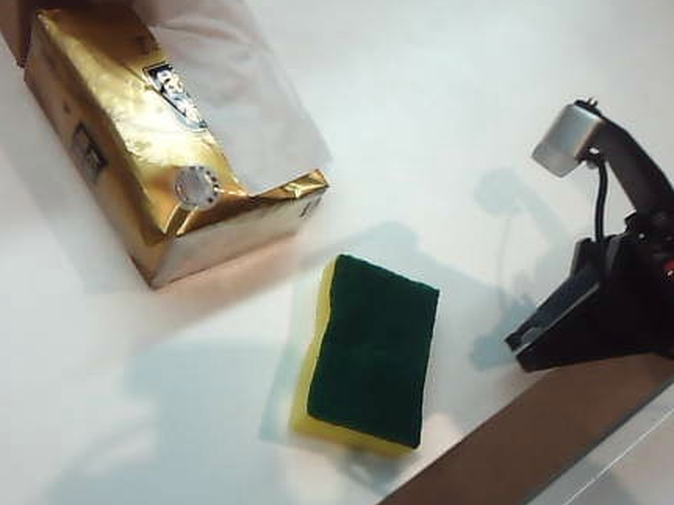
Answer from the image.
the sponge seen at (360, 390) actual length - 10.6 cm
